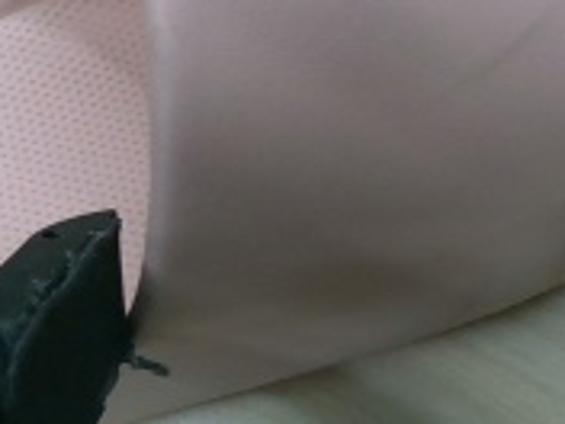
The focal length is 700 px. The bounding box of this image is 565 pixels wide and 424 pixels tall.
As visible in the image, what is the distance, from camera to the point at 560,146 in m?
0.113

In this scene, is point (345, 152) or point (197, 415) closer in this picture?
point (345, 152)

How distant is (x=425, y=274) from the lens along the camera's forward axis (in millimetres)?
123

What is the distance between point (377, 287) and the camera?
0.122 m

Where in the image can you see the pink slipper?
(264,136)

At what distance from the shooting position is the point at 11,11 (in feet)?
0.555

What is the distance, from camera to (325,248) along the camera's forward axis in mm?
110

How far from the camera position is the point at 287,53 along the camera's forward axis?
0.083 m

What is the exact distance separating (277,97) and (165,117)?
0.042 feet

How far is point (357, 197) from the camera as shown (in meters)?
0.106

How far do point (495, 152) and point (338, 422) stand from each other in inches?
2.48

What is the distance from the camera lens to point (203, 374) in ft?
0.392

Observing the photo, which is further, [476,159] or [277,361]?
[277,361]

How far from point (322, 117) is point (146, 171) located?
0.212 ft

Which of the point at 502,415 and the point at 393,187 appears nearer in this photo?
the point at 393,187

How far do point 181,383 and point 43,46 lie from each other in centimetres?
8.9

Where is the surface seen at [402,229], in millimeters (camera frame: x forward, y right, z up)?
(113, 20, -3)

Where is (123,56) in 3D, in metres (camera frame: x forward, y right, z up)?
(0.160, -0.036, 0.036)
